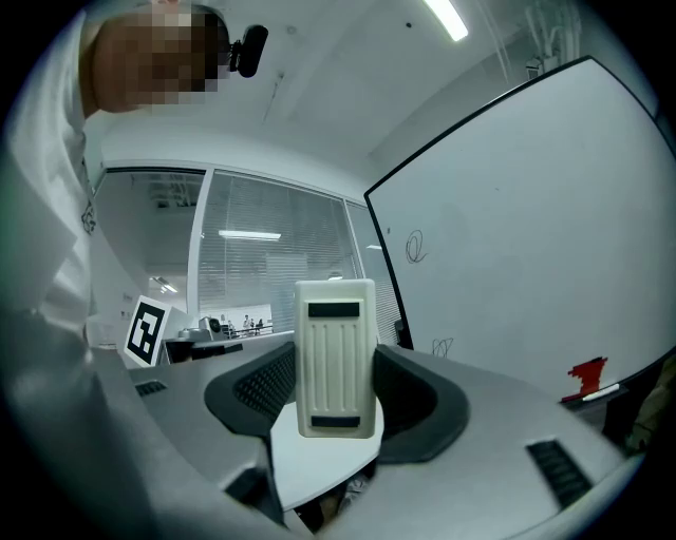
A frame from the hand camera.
At what distance from the camera does the white ribbed eraser at x=335, y=359 appear (m)? Format: JSON
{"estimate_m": 0.089}
At what distance from the camera does pixel x=303, y=357 appear (m)? Format: JSON
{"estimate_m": 0.090}
At what distance from the camera does pixel x=437, y=334 appear (m)? Format: JSON
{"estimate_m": 0.434}
At what distance from the camera does pixel x=316, y=200 appear (m)? Format: JSON
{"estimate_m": 1.456}
